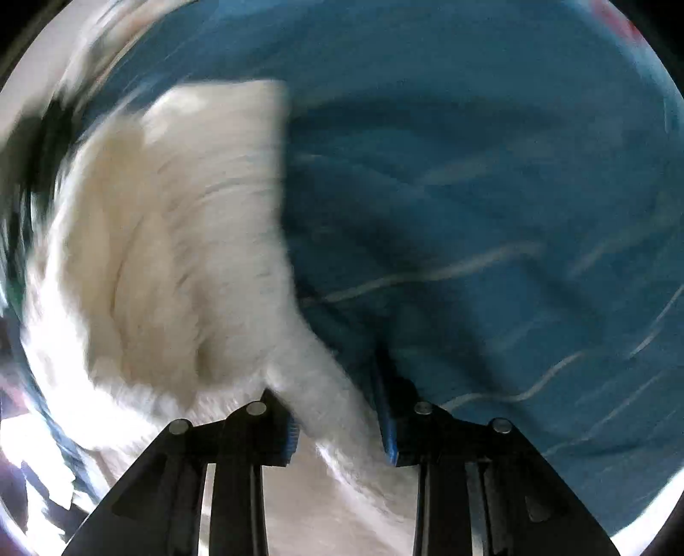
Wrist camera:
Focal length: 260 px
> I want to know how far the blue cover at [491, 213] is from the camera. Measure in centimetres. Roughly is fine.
11 centimetres from the camera.
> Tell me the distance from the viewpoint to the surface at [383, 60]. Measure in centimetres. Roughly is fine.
That's 11 centimetres.
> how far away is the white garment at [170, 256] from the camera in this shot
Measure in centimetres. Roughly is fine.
11 centimetres.
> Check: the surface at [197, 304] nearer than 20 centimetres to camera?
Yep.
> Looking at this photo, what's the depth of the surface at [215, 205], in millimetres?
Roughly 106 millimetres.
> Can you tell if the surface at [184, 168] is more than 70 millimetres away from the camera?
Yep.
